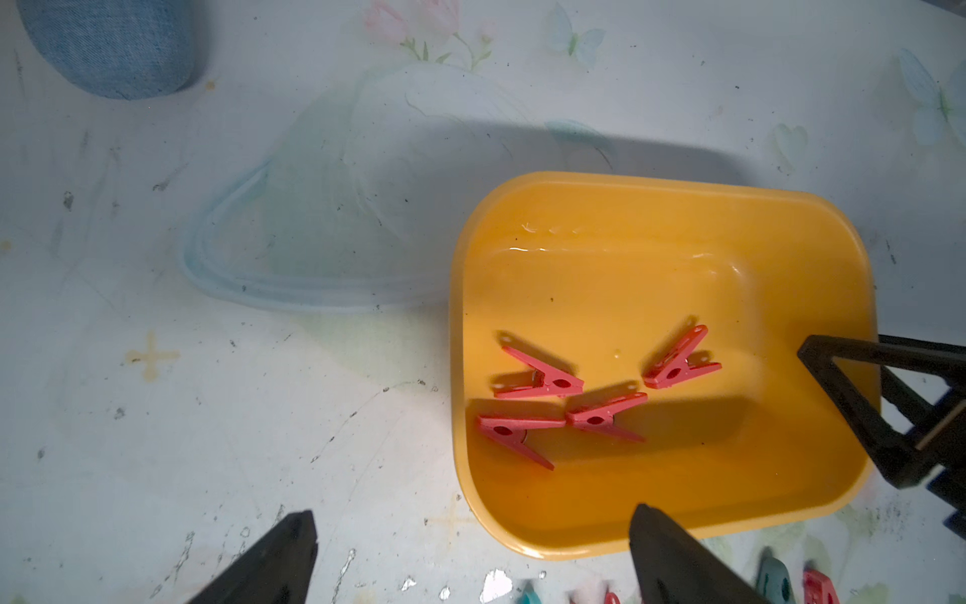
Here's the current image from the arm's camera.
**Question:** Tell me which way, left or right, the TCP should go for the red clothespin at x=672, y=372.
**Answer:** Confirmed: right.

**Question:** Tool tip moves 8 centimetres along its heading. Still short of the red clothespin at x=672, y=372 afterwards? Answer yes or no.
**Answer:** yes

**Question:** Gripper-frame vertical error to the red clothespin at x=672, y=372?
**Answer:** The gripper should go 4.6 centimetres down.

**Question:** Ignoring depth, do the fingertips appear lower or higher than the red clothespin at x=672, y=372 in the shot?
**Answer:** In the shot, the fingertips appear lower than the red clothespin at x=672, y=372.

